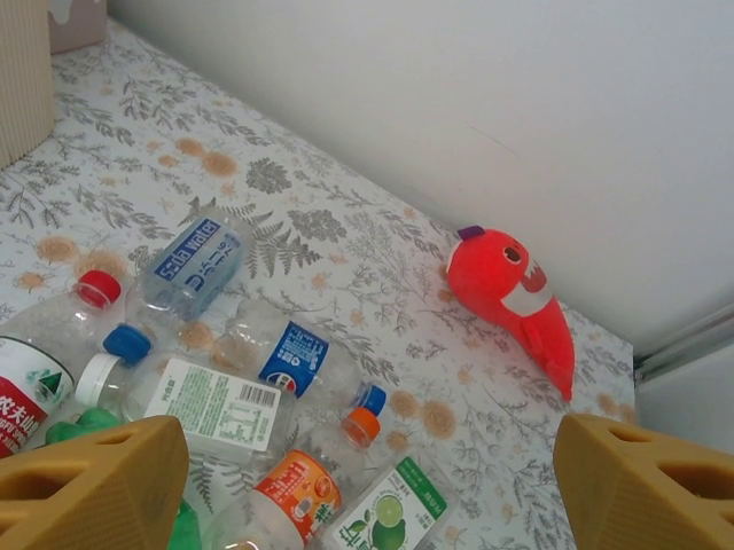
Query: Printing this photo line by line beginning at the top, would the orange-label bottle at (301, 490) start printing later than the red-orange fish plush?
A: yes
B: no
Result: A
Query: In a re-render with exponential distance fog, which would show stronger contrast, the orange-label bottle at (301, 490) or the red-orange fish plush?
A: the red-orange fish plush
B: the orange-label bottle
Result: B
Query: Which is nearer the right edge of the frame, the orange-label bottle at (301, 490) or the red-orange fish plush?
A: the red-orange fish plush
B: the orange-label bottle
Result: A
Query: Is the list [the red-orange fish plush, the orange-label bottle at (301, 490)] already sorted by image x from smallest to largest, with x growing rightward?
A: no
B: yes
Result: A
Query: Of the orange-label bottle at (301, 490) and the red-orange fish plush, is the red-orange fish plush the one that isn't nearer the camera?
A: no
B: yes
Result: B
